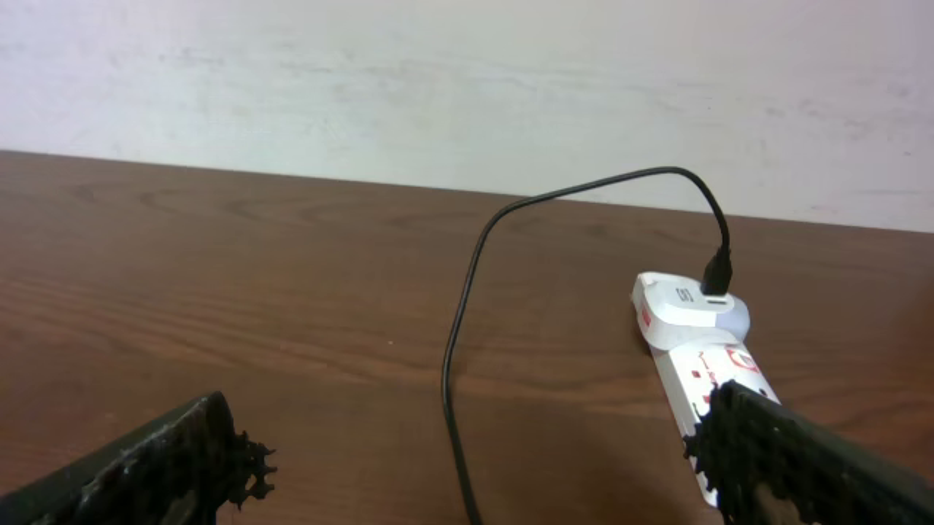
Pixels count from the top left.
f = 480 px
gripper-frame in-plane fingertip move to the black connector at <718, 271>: Right by 17.7cm, down by 7.3cm
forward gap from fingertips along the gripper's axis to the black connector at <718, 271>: 22.5cm
